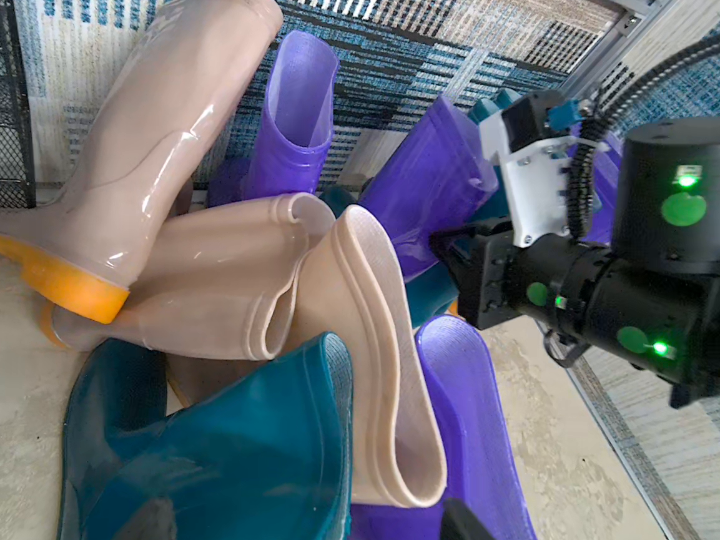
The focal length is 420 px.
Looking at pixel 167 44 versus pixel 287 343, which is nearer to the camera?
pixel 287 343

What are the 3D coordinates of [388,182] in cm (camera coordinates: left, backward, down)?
(-2.7, -49.3, -9.3)

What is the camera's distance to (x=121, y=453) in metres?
0.280

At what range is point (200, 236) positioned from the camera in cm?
32.9

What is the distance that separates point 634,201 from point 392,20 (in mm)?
410

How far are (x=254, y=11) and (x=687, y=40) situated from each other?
64.9 cm

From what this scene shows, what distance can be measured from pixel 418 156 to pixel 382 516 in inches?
13.72

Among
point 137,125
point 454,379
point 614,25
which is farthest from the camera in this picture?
point 614,25

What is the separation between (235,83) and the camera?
1.072 feet

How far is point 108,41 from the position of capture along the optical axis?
1.326 feet

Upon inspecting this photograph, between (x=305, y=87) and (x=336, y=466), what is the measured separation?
269 mm

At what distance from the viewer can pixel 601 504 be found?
627 mm

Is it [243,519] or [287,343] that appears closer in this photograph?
[243,519]

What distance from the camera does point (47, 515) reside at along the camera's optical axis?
0.312 metres

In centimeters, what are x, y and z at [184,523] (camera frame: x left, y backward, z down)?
(10.3, -22.8, 13.8)

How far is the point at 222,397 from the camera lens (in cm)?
25.7

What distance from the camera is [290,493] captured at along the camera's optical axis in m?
0.210

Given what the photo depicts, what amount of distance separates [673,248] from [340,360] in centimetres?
17.7

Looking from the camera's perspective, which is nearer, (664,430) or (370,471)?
(370,471)

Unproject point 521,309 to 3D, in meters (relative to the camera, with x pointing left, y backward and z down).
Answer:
(-0.112, -0.316, 0.027)

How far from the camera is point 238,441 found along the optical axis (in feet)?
0.801

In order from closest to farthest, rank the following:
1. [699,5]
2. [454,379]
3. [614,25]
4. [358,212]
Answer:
[454,379] → [358,212] → [699,5] → [614,25]

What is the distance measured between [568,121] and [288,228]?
200 millimetres
